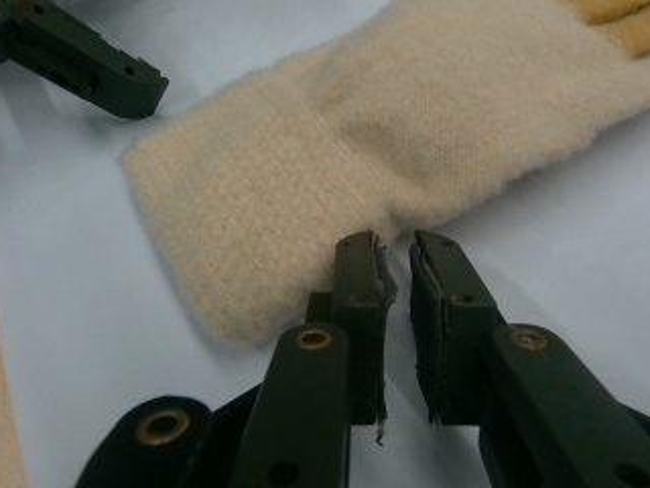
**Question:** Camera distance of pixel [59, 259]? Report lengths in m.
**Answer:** 0.145 m

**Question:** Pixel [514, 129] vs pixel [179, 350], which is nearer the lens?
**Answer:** pixel [514, 129]

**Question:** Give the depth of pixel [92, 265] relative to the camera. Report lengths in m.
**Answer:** 0.142 m

